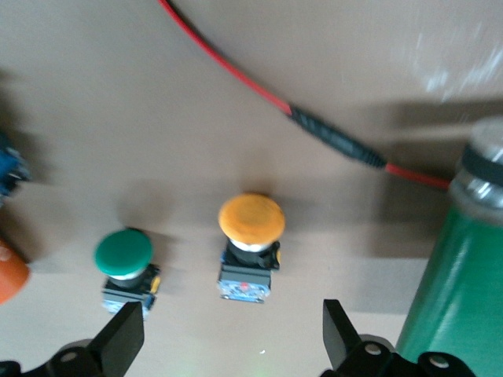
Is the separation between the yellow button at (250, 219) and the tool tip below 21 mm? Nope.
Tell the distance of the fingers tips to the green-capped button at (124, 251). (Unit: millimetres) 98
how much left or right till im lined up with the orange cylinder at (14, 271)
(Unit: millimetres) left 185
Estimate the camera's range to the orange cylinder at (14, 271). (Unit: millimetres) 246
